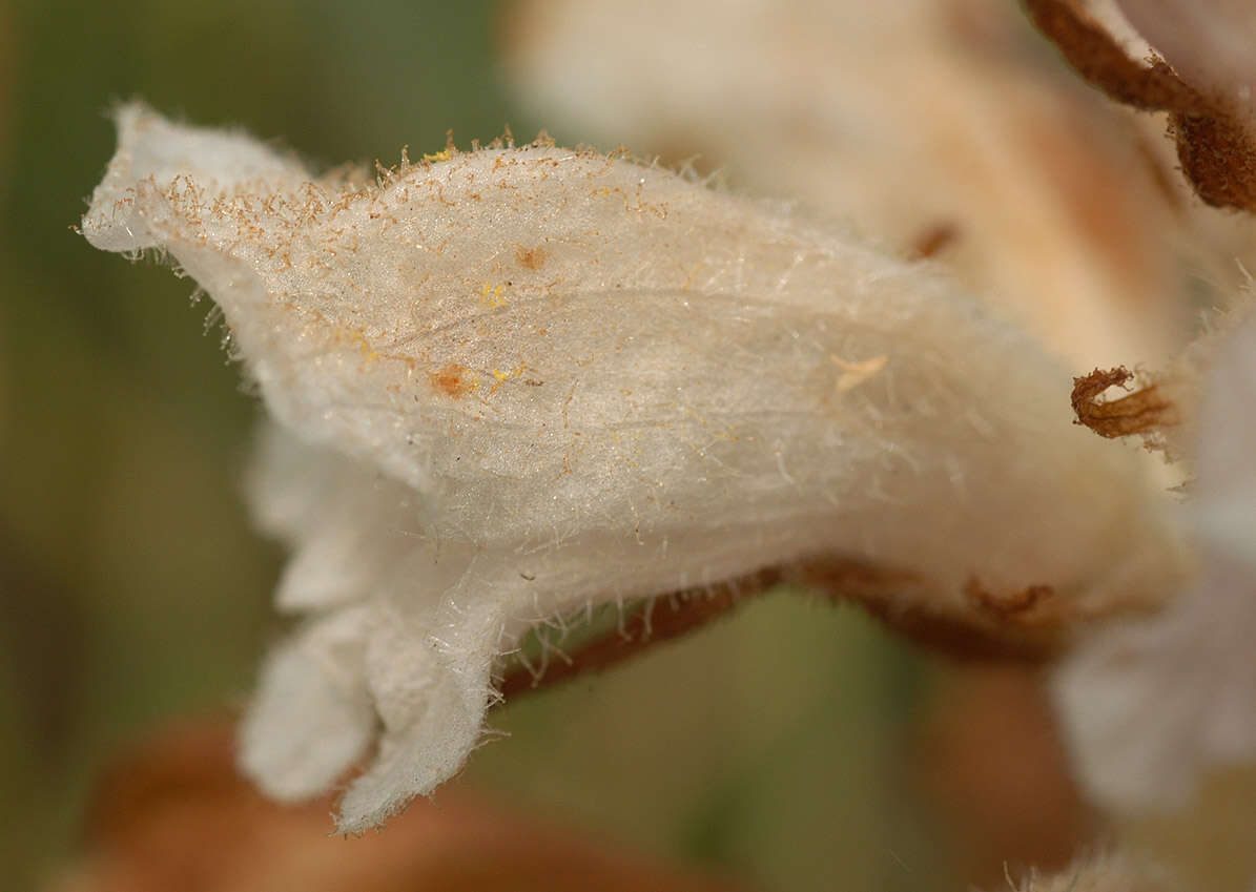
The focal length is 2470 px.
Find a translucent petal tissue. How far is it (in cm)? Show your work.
Pixel: (596, 421)
Edge pixels: (90, 240), (1160, 496)
Apparent span = sqrt((1160 - 90)**2 + (496 - 240)**2) = 1100 px
Actual span ~ 1.7 cm
Depth = focal length * actual span / apparent span = 2470 * 1.7 / 1100 = 3.8 cm
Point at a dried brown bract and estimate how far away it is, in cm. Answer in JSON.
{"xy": [1123, 409], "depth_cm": 3.7}
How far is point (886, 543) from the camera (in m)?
0.042
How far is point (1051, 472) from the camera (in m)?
0.042
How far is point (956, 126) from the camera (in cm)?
5.5
